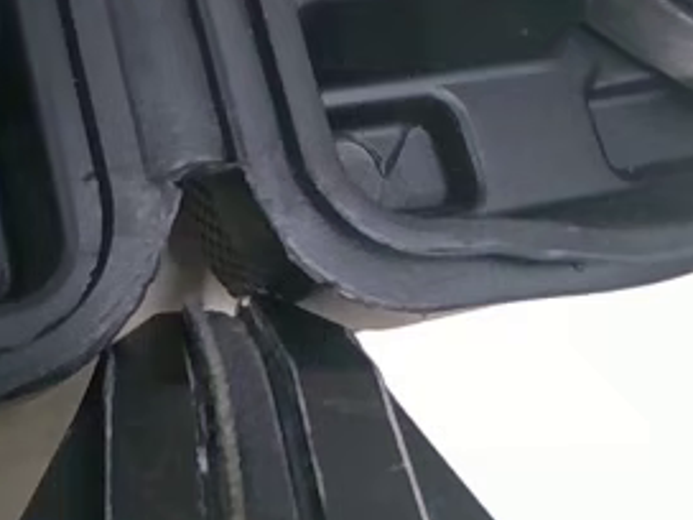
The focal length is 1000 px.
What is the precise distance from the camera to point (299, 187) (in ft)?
0.287

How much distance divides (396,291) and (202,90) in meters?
0.024

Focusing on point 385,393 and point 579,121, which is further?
point 579,121

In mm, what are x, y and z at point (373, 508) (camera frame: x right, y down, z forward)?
(2, 16, 68)

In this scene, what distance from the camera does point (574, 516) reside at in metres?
0.121

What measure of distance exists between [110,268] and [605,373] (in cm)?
7.1

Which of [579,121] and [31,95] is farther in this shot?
[579,121]

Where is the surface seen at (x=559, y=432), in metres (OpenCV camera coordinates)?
(0.024, 0.020, 0.124)

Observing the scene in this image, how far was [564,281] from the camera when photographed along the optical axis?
0.095 m

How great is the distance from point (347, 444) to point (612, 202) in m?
0.055

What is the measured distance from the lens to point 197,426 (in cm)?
7.6

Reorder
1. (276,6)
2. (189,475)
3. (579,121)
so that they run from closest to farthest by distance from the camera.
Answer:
(189,475) < (276,6) < (579,121)

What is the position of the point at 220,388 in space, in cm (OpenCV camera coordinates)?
(-1.0, 1.0, 7.9)

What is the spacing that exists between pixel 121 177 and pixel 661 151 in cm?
7.9

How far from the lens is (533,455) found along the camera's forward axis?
122 mm

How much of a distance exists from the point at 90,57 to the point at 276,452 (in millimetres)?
38

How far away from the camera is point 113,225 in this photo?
8.1 centimetres

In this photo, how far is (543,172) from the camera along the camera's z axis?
4.88 inches

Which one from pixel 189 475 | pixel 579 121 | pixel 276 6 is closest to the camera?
pixel 189 475

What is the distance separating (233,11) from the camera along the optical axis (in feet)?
0.296

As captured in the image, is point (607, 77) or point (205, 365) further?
point (607, 77)

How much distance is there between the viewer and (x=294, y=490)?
0.070 m

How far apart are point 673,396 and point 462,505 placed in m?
0.066
